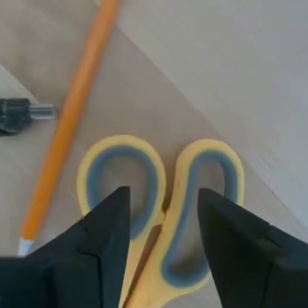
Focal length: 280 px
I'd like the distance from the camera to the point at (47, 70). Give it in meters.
Looks like 0.116 meters.

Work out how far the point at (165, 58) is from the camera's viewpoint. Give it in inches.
Its depth is about 4.8 inches.

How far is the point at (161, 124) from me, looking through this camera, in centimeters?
Its depth is about 12.5 centimeters.

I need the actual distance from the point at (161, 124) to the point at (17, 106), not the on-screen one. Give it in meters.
Just about 0.061 meters.

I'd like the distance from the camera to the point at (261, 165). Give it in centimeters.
I'd say 13.3 centimeters.

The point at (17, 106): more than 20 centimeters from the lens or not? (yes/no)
No

